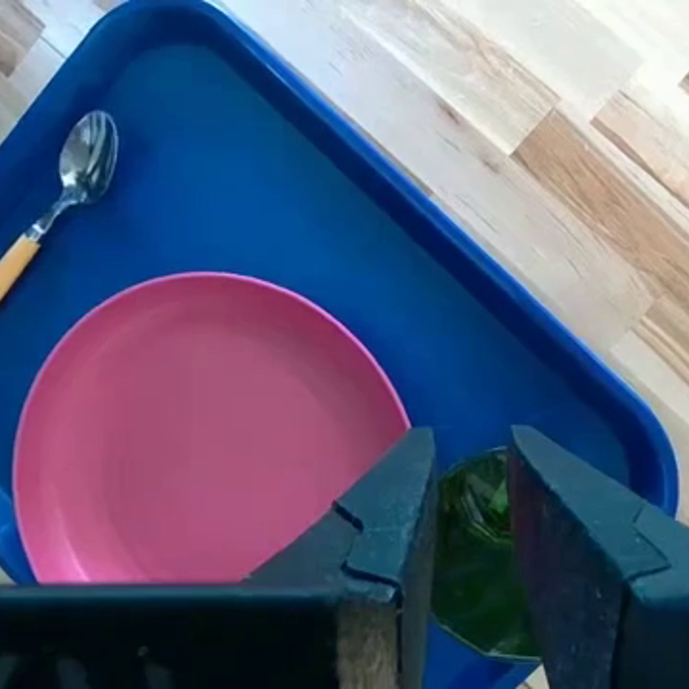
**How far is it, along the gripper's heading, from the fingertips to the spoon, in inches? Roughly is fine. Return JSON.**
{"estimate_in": 12}

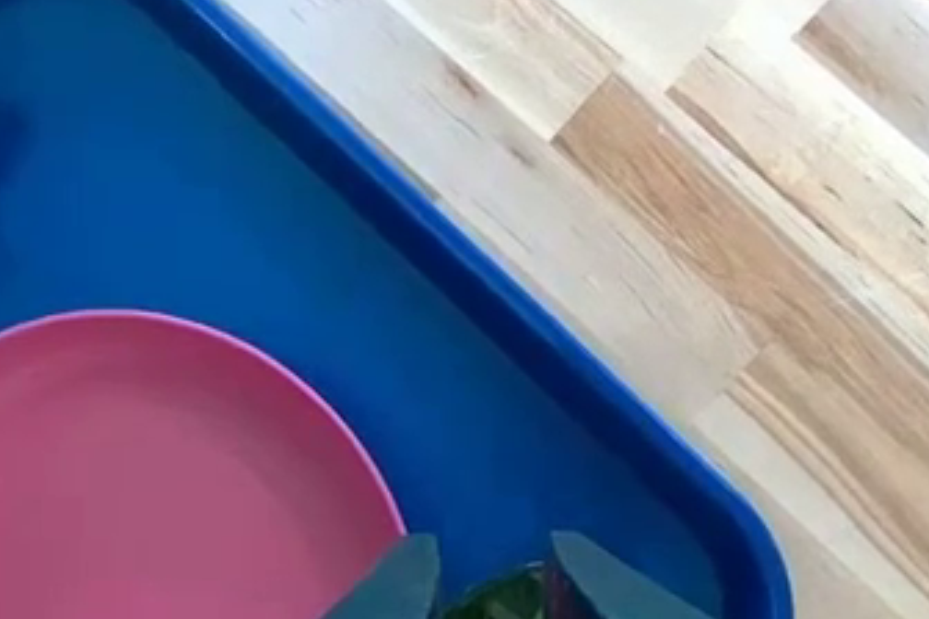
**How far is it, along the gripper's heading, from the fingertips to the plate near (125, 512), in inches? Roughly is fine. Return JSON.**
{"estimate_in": 10}

